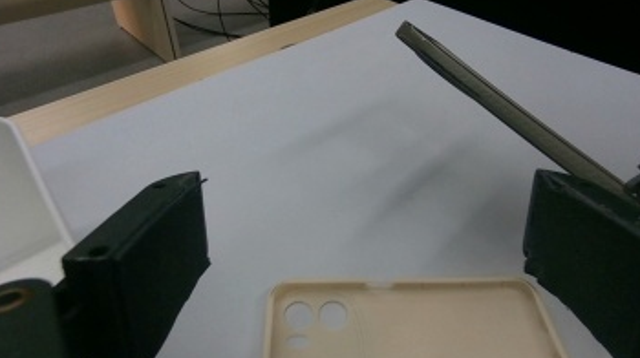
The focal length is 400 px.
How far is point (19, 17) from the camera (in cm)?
131.6
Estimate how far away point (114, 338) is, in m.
0.065
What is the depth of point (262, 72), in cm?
45.1
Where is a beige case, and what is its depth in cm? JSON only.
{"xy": [443, 331], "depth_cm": 23.4}
